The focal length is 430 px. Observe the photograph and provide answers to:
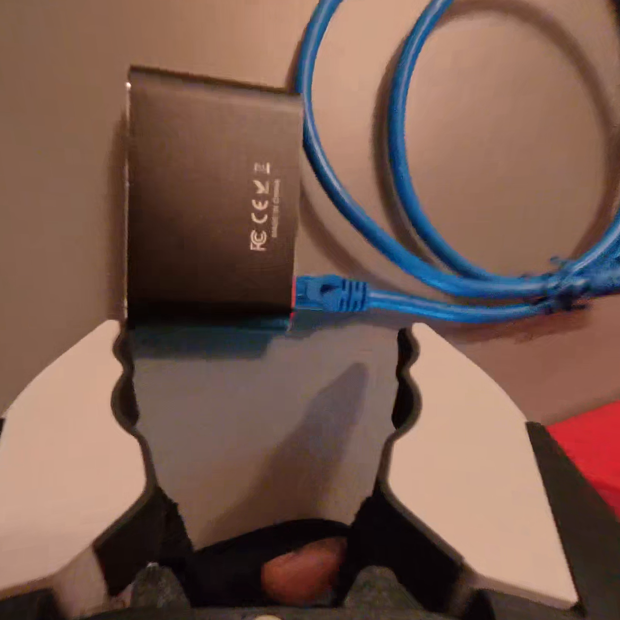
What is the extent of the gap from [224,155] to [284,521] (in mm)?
129

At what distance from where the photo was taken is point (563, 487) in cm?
7.6

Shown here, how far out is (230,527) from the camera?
0.149 metres

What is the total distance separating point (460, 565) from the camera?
0.061 m

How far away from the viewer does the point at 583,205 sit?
191 mm

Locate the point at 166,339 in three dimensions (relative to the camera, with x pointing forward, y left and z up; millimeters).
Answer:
(143, 51, -11)

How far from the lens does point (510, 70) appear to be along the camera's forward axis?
180 mm

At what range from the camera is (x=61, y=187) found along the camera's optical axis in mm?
134

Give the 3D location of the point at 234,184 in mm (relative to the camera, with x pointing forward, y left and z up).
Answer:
(126, 23, 35)

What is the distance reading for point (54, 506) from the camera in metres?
0.062

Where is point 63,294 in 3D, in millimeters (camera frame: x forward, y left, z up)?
(134, 83, 4)

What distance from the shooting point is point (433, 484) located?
0.074m

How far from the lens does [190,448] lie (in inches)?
5.72
